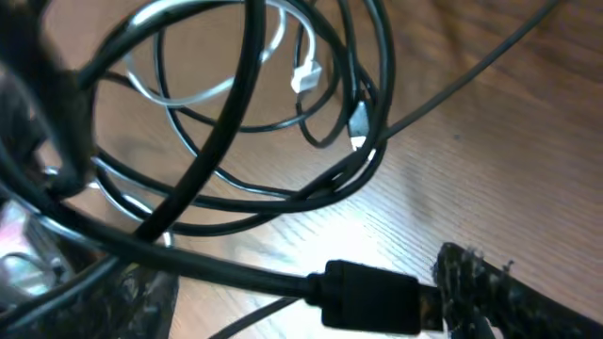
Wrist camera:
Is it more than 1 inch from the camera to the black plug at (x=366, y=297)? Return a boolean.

True

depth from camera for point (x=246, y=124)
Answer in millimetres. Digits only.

288

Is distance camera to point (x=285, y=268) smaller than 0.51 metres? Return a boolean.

True

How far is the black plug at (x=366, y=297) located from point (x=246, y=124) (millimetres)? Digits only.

228

